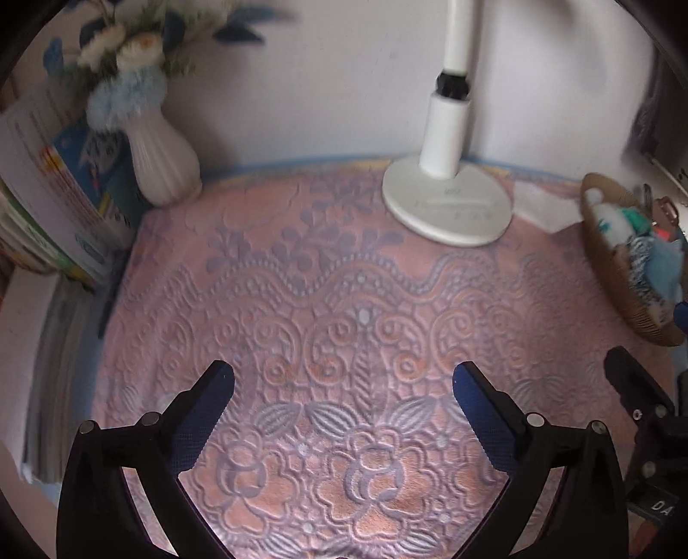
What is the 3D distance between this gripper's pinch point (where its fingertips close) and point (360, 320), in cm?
7.6

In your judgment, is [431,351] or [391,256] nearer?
[431,351]

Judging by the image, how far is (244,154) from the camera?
1.089 feet

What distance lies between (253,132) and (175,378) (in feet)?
1.025

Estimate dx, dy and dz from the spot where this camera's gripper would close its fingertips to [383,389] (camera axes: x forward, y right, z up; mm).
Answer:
(46, 30, -39)

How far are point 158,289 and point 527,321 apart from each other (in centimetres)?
35.8

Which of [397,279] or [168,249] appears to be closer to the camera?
[397,279]

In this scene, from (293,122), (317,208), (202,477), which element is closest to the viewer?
(202,477)

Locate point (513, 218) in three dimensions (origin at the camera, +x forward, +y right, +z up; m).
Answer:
(0.254, 0.200, 0.078)

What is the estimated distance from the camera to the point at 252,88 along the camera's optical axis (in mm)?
247

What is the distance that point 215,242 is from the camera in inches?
9.81

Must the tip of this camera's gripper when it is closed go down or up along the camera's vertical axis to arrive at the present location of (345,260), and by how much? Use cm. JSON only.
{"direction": "up", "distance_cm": 5.7}

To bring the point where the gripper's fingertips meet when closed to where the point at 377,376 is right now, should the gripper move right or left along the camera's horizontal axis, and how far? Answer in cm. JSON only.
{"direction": "right", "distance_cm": 2.6}

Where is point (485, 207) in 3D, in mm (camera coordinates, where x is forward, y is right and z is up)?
(249, 156, 86)

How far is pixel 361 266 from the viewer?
229 mm

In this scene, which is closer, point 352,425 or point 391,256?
point 352,425

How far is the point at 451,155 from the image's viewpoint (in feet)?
0.829

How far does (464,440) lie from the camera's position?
0.152 metres

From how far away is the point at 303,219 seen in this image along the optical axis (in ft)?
0.844

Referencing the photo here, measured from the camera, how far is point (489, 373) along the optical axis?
17.5 cm

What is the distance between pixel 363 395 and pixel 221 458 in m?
0.119

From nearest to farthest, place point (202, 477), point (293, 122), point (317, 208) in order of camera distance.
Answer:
point (202, 477) → point (317, 208) → point (293, 122)

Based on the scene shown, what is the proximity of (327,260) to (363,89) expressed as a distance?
22.3 centimetres

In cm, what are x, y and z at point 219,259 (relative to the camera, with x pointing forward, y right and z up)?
(23.9, -12.0, 2.6)

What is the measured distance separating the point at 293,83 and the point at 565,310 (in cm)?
39.4

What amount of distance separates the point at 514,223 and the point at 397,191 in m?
0.142

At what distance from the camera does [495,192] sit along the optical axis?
26.3cm
